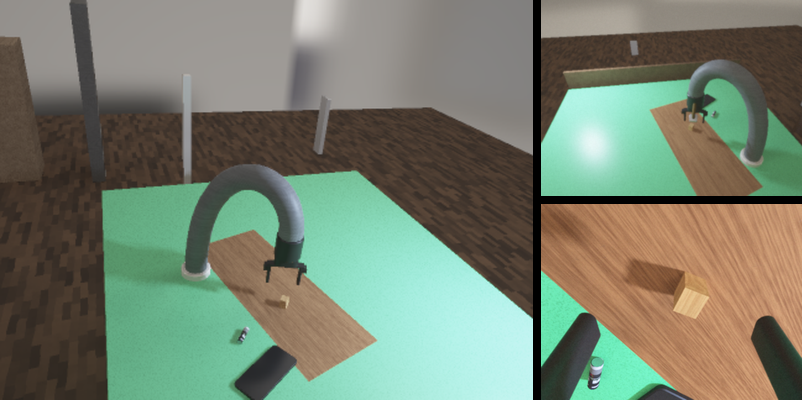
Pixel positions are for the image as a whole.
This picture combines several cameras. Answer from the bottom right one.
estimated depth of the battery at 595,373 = 21.8 cm
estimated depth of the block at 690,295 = 13.5 cm
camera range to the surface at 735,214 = 12.9 cm
